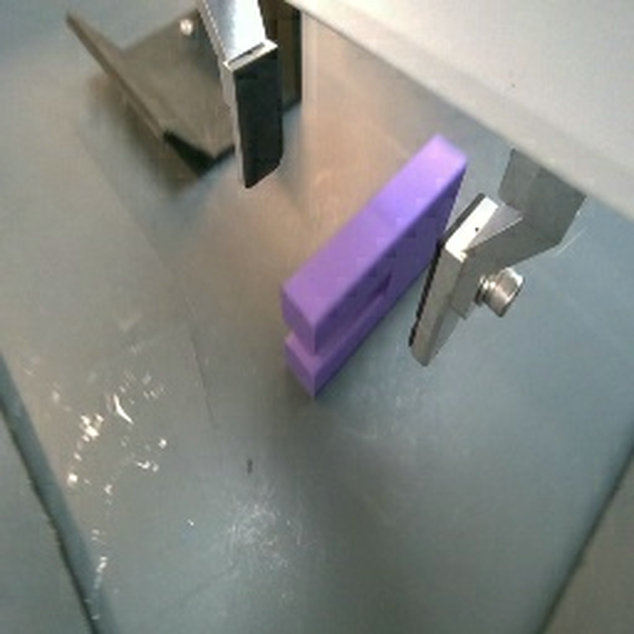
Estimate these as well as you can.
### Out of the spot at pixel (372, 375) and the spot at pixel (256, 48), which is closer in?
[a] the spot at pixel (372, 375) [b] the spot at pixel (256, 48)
[b] the spot at pixel (256, 48)

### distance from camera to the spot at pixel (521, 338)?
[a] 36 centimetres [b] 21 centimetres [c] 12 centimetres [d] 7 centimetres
[b] 21 centimetres

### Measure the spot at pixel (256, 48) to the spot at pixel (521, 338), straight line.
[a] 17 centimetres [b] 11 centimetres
[a] 17 centimetres

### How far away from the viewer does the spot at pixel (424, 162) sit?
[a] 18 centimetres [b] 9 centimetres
[a] 18 centimetres

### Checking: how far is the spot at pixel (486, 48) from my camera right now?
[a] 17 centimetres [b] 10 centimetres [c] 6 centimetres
[c] 6 centimetres

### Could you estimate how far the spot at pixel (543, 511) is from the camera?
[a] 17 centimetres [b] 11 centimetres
[a] 17 centimetres

